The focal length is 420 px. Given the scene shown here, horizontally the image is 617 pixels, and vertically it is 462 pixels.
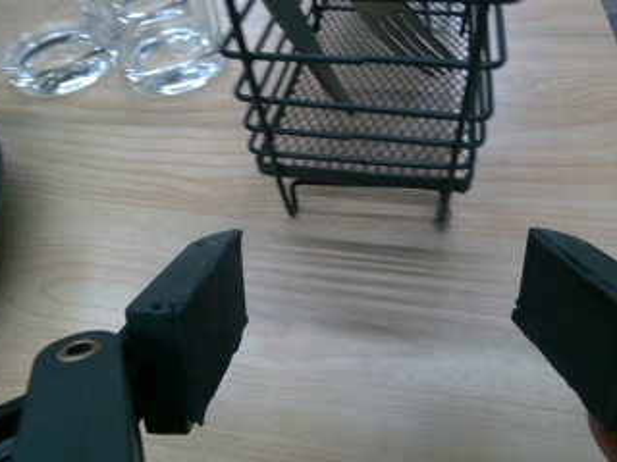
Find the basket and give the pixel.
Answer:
(365, 99)

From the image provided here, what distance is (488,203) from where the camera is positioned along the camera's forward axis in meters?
0.173

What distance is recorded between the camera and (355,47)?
25.2cm

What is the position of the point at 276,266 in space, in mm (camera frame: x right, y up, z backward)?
(-12, -14, -169)

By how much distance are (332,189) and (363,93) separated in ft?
0.235

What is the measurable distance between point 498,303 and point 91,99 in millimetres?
248

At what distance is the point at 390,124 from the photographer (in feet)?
0.691

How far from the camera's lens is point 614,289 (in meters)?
0.069

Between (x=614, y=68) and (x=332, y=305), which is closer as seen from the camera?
(x=332, y=305)

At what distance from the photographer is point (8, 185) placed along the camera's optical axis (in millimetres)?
220

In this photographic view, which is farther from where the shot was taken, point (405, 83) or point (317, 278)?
point (405, 83)

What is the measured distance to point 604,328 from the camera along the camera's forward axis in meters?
0.069

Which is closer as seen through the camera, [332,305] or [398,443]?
[398,443]

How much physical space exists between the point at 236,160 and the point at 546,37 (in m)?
0.200

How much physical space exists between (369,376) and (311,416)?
0.023m

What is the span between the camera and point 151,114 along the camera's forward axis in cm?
24.1

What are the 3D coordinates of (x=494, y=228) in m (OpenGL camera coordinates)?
(0.076, 0.001, -0.165)

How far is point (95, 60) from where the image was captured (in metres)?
0.263
